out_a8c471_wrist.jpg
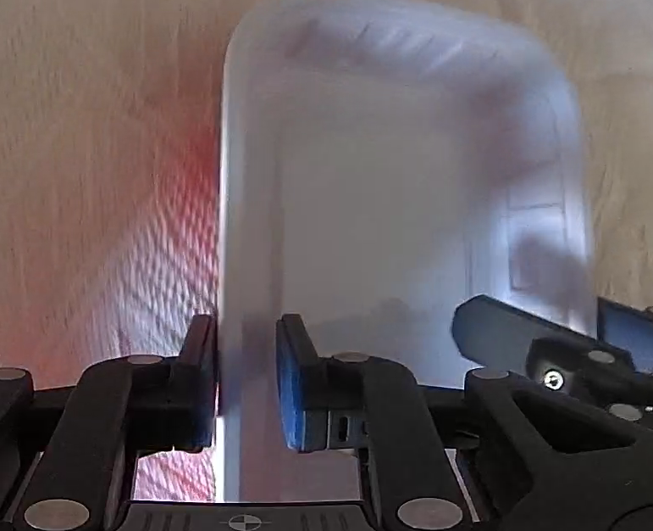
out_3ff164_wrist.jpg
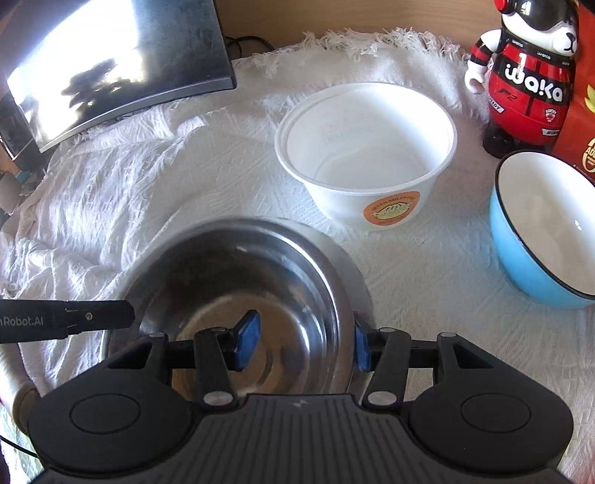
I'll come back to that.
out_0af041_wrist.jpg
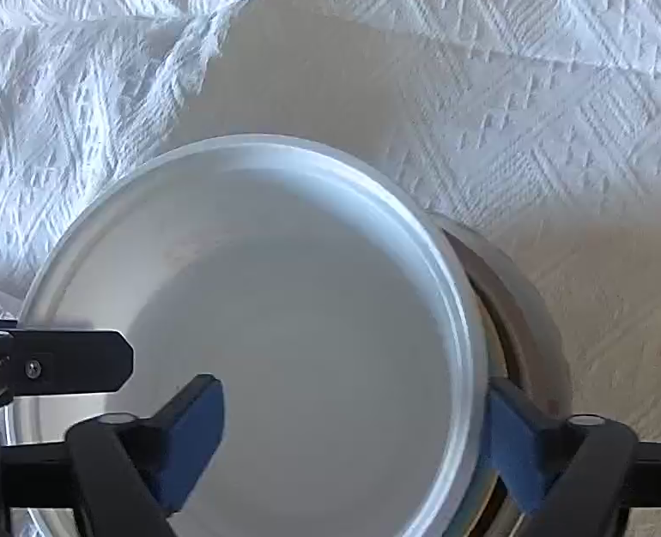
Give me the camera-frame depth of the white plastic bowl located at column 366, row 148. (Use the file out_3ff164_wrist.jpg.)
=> approx. 296 mm
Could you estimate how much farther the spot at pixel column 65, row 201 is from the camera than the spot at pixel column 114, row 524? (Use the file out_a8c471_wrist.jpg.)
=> approx. 96 mm
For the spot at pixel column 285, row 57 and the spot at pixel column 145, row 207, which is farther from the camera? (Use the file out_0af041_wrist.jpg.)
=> the spot at pixel column 285, row 57
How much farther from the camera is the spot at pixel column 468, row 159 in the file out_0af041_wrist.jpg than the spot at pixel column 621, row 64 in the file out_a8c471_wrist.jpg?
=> 70 mm
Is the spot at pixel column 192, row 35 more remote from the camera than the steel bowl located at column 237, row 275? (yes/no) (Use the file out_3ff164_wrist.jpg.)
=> yes
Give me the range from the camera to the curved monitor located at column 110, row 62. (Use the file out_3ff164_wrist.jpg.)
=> approx. 297 mm
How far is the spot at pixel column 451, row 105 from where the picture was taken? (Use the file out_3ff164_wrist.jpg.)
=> approx. 282 mm
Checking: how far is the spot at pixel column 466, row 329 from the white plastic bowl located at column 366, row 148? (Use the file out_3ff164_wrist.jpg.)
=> approx. 216 mm
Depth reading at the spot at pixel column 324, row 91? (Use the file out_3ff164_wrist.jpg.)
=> approx. 245 mm
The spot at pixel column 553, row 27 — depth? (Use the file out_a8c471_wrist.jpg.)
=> approx. 240 mm
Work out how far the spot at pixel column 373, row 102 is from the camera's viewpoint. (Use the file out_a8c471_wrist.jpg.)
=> approx. 184 mm
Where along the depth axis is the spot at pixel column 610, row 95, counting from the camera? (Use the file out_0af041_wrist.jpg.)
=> approx. 312 mm
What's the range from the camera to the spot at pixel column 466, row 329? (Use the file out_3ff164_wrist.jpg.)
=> approx. 178 mm
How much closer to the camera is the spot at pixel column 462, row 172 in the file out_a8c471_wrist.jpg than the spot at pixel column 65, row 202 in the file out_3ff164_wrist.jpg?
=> 173 mm
